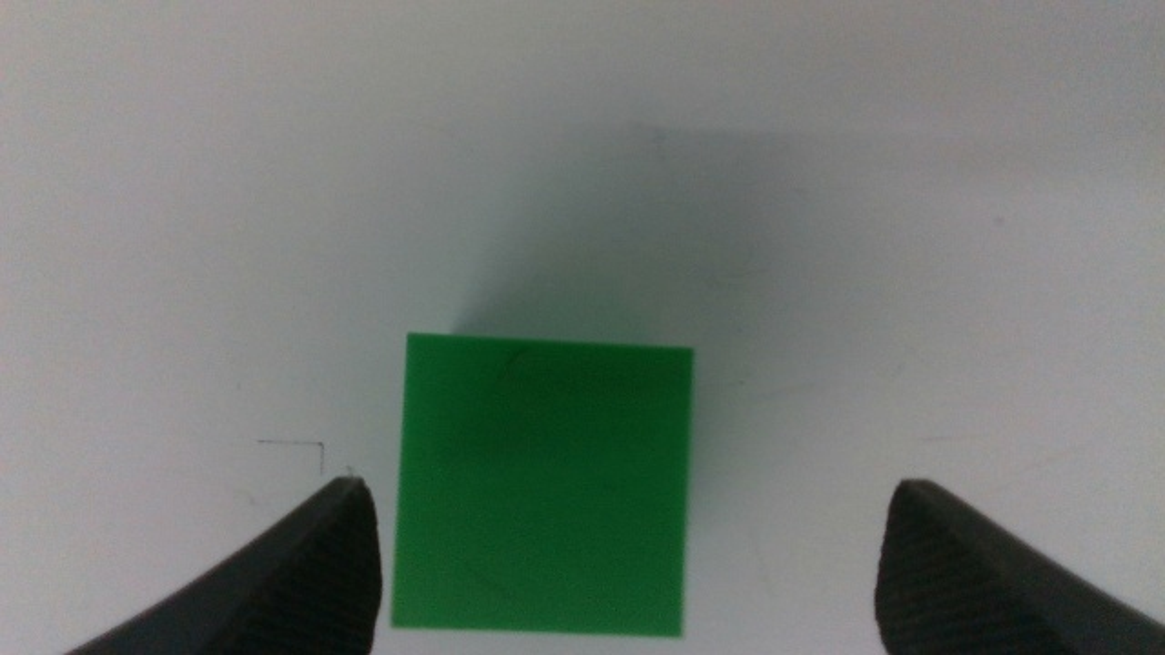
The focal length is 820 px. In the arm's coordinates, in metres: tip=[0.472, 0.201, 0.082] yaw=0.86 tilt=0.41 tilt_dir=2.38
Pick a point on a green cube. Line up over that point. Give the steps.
Green cube: at (543, 506)
Going straight down, the gripper lands at: (617, 515)
Offset right in the image ≈ -0.013 m
Offset up in the image ≈ 0.001 m
Image right, in the arm's axes = (cos(yaw), sin(yaw)) = (cos(0.86), sin(0.86)) = (0.652, 0.758)
Image up, in the arm's axes = (-sin(yaw), cos(yaw)) = (-0.758, 0.652)
Move = offset right × image right + offset up × image up = -0.013 × (0.652, 0.758) + 0.001 × (-0.758, 0.652) = (-0.009, -0.009) m
Goal = tip + move = (0.472, 0.201) + (-0.009, -0.009) = (0.463, 0.192) m
Length of the move = √((-0.009)² + (-0.009)²) = 0.013 m
Lined up before the move (within 0.02 m)? 0.013 < 0.02, so yes
